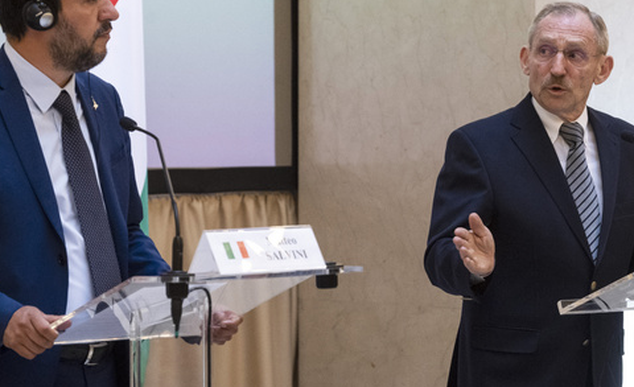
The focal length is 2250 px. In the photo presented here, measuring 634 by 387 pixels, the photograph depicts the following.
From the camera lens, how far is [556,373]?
5.11m

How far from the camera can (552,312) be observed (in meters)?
5.16

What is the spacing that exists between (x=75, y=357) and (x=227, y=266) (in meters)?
1.00

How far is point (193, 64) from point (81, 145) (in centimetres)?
410

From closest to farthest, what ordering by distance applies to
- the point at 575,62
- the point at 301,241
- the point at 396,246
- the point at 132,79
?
the point at 301,241 → the point at 575,62 → the point at 132,79 → the point at 396,246

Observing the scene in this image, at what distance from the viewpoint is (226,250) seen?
3.65 metres

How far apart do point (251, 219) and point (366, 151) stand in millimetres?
548

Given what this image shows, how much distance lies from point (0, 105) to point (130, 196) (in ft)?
2.35

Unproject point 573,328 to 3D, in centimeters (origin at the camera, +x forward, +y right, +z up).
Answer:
(518, 59, -31)

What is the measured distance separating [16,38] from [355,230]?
172 inches

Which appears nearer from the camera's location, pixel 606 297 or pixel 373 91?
pixel 606 297

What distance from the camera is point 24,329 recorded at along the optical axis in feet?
13.4

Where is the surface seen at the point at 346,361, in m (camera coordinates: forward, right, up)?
(9.13, 0.12, -0.68)

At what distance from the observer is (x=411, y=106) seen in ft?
28.5

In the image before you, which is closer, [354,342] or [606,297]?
[606,297]

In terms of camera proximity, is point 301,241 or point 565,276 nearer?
point 301,241

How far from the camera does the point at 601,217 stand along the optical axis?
5359mm

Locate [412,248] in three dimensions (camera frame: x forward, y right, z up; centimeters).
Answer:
(871, 37, -21)

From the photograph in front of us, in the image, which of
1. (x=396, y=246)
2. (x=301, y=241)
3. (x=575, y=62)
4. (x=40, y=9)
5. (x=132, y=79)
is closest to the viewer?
(x=301, y=241)

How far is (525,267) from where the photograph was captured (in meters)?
5.21

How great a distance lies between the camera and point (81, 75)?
5.07 meters

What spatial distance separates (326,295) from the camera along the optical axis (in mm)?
9216

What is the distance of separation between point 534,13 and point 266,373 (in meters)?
1.96
